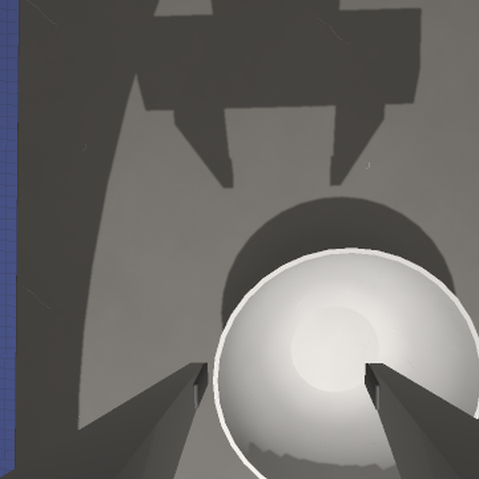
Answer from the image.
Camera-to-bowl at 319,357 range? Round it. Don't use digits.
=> Twenty-nine centimetres
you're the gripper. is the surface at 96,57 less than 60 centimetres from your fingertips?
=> Yes
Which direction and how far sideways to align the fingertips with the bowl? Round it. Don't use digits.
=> Right: three centimetres
